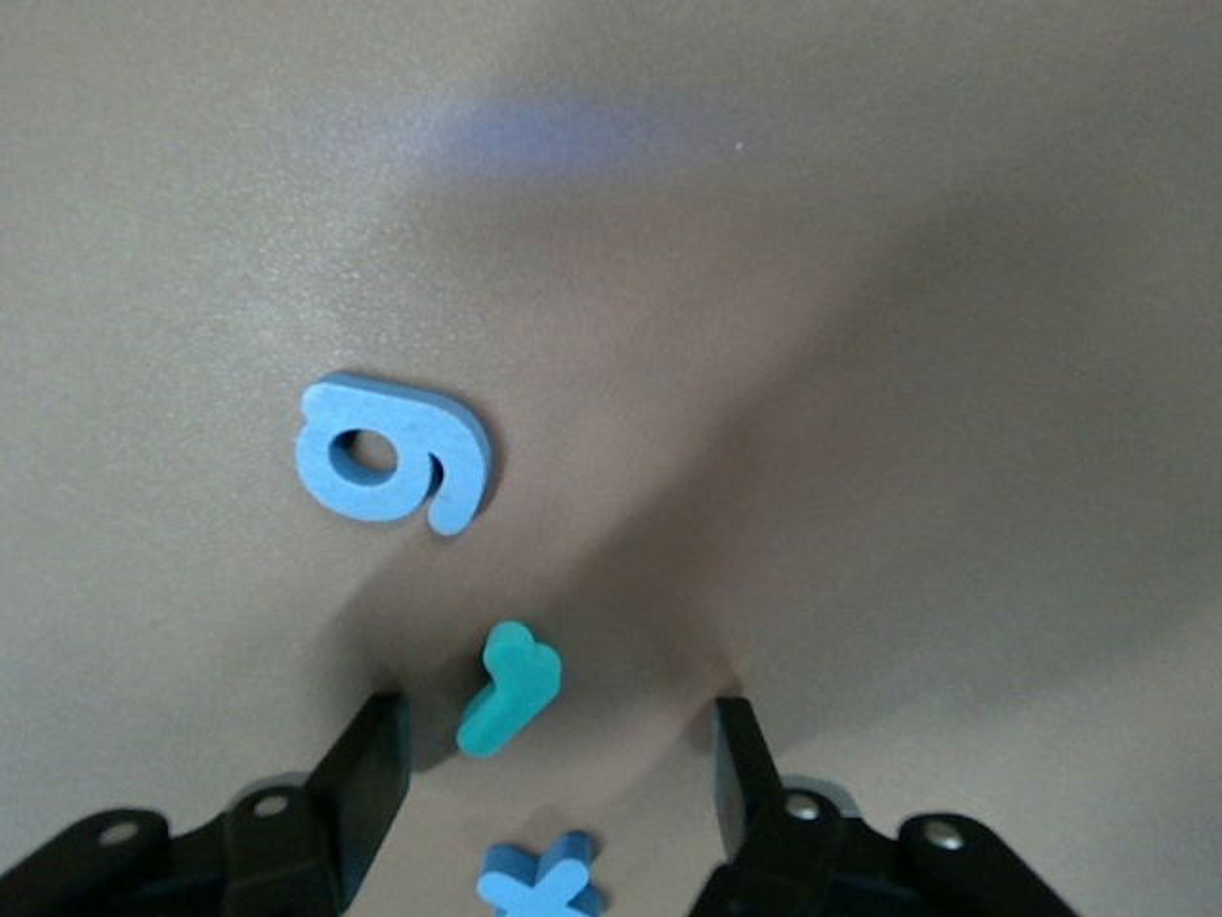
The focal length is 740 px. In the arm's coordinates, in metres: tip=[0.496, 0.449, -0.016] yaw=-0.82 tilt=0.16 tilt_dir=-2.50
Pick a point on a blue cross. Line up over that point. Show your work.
Blue cross: pixel (539, 879)
Going straight down, the gripper lands at: (567, 730)
Offset right in the picture ≈ -0.006 m
Offset up in the picture ≈ -0.025 m
Picture right, in the arm's axes = (cos(yaw), sin(yaw)) = (cos(-0.82), sin(-0.82)) = (0.682, -0.731)
Picture up, in the arm's axes = (-sin(yaw), cos(yaw)) = (0.731, 0.682)
Move = offset right × picture right + offset up × picture up = -0.006 × (0.682, -0.731) + (-0.025) × (0.731, 0.682) = (-0.022, -0.013) m
Goal = tip + move = (0.496, 0.449) + (-0.022, -0.013) = (0.474, 0.436) m
Distance to move = √((-0.022)² + (-0.013)²) = 0.026 m
Lined up before the move (within 0.02 m)? 0.026 ≥ 0.02, so no
